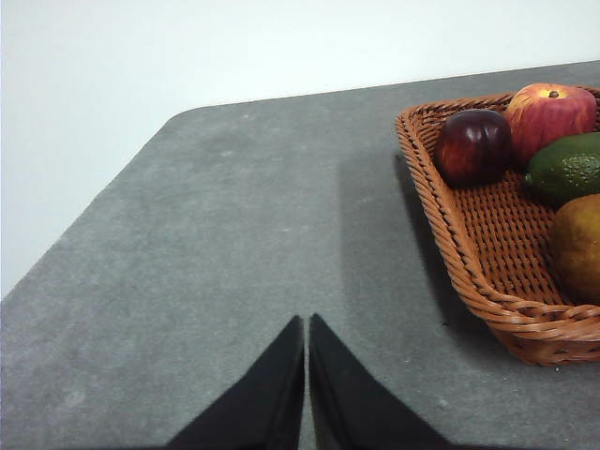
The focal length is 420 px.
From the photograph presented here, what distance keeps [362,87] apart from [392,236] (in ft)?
1.383

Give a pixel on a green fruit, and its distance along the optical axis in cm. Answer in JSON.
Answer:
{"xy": [567, 166], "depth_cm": 30.5}

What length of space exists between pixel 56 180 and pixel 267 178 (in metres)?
0.533

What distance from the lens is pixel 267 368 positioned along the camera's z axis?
91 millimetres

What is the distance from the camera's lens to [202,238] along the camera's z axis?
38.1cm

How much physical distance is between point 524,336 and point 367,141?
0.363 metres

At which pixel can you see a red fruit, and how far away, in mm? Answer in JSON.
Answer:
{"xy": [550, 113], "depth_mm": 336}

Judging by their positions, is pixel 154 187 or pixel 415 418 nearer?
pixel 415 418

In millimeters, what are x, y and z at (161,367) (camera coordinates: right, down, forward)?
(-90, 88, 264)

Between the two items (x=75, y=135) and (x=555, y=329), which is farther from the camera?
(x=75, y=135)

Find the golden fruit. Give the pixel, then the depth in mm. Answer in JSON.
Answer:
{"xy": [577, 247], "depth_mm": 236}

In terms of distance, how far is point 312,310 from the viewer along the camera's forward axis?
288 millimetres

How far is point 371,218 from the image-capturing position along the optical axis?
1.220 feet

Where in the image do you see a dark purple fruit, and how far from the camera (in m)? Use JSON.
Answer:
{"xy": [474, 145], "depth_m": 0.340}

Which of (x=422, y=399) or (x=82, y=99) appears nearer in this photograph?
(x=422, y=399)

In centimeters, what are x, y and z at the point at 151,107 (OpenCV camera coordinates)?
(-26.2, -19.9, 71.8)

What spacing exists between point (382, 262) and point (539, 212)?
0.129 meters

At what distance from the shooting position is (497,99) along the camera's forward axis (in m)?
0.397

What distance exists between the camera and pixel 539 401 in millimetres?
215

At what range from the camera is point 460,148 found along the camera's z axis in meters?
0.345

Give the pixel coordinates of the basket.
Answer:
(487, 281)

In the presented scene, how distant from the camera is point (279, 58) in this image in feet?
2.204
